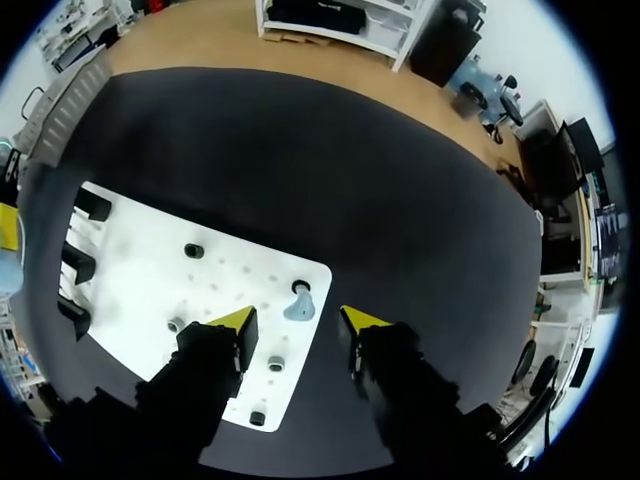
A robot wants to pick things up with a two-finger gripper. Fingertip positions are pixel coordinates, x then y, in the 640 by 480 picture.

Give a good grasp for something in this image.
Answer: [[274, 287], [328, 308]]

